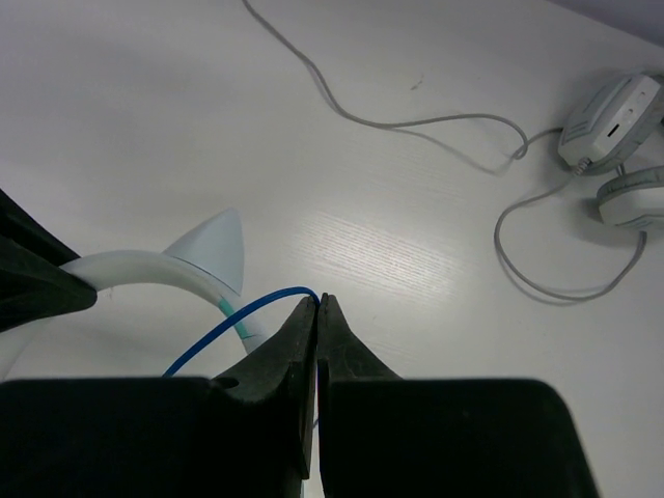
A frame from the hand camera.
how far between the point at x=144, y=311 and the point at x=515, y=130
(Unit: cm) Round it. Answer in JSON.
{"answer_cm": 44}

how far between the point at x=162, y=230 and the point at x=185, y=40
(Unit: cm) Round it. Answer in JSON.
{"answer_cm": 21}

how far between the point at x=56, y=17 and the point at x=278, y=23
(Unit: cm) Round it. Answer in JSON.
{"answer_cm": 23}

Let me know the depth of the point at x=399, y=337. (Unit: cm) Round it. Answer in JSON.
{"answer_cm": 41}

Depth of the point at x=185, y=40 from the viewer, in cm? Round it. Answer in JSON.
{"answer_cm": 43}

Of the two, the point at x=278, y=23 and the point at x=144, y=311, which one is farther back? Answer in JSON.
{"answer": "point at x=278, y=23"}

